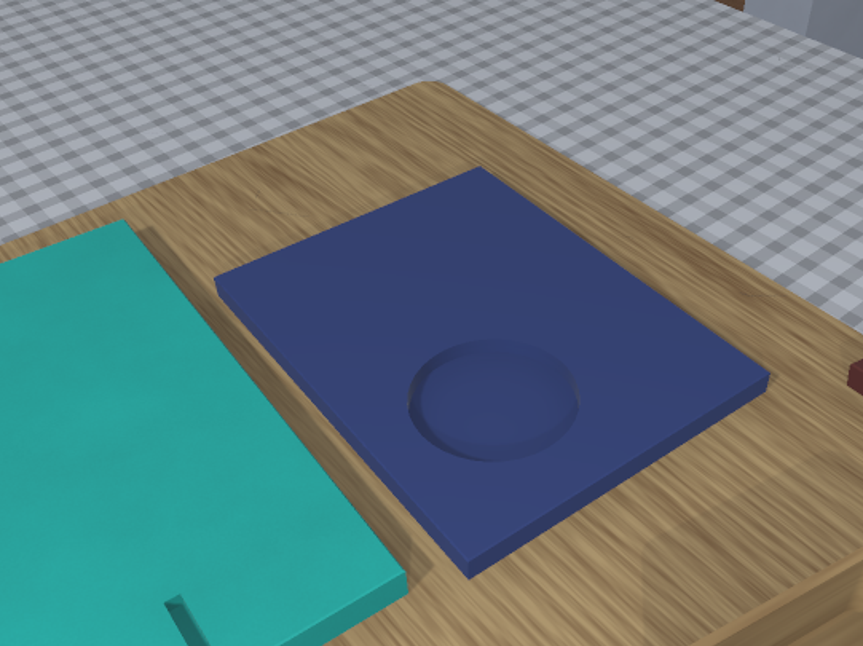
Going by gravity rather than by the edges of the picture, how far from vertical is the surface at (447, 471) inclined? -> approximately 90°
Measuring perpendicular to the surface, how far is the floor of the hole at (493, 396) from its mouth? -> approximately 6 millimetres
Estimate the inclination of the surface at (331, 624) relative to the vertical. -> approximately 1°
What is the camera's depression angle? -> approximately 41°
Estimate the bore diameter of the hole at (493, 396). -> approximately 53 millimetres
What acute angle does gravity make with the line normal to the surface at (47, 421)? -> approximately 0°
